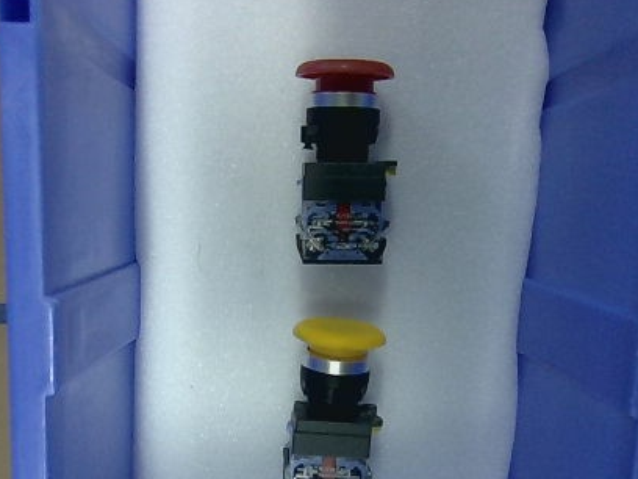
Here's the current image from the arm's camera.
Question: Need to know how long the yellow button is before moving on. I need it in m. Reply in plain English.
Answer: The maximum extent of the yellow button is roughly 0.035 m.

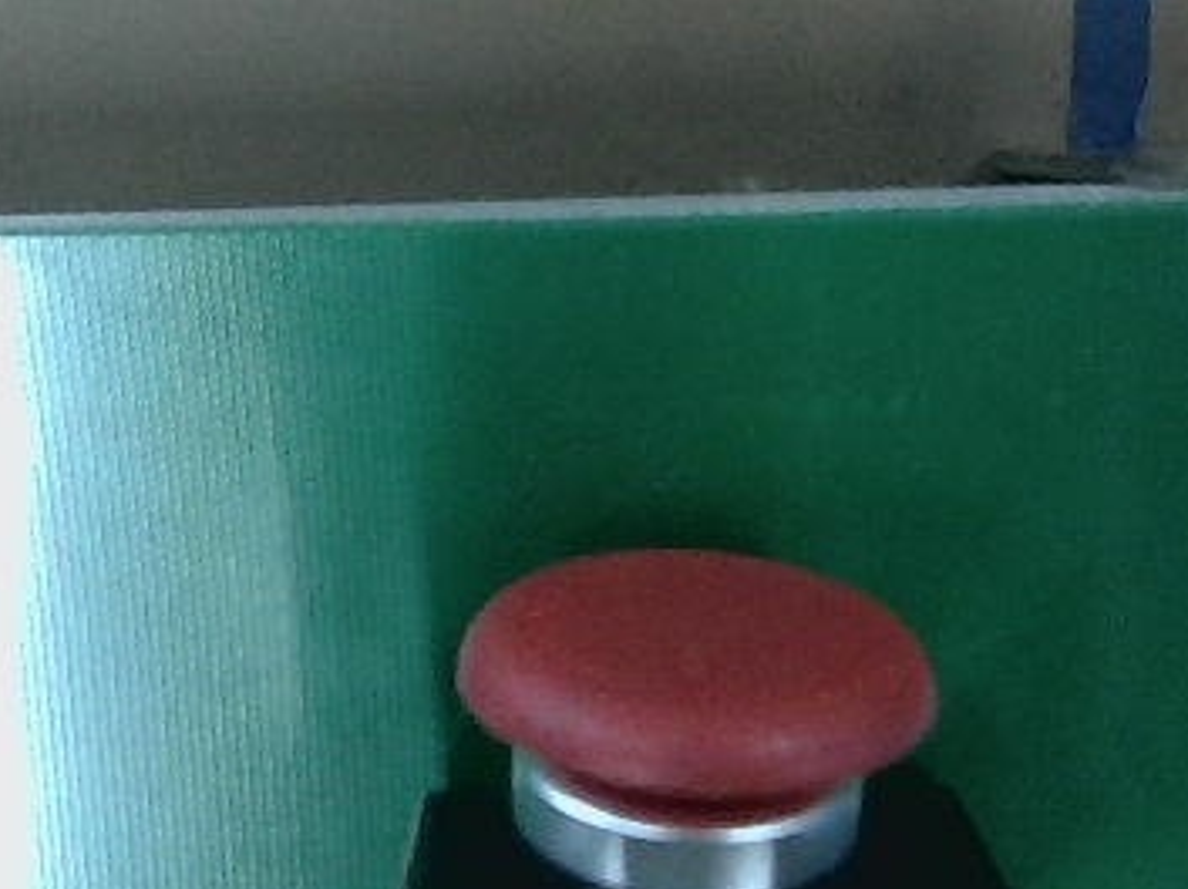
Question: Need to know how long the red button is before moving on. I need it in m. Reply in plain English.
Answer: The maximum extent of the red button is roughly 0.042 m.

